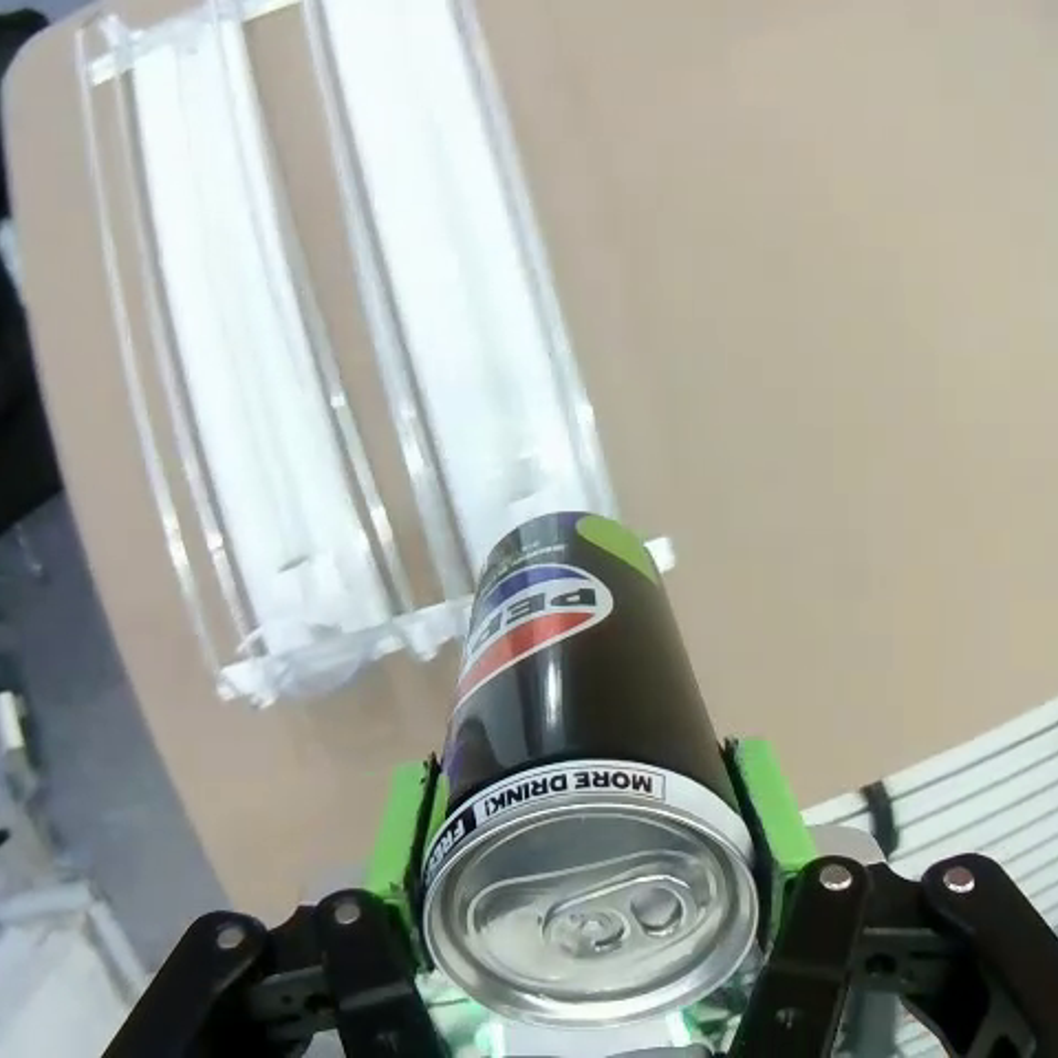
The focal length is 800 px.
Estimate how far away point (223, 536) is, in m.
0.397
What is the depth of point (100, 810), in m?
1.319
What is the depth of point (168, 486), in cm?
39.2
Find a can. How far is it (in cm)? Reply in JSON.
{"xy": [587, 865], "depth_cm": 10.7}
